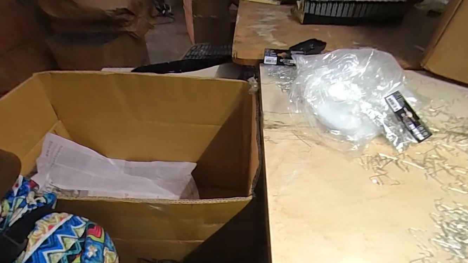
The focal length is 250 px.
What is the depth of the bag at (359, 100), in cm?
48.0
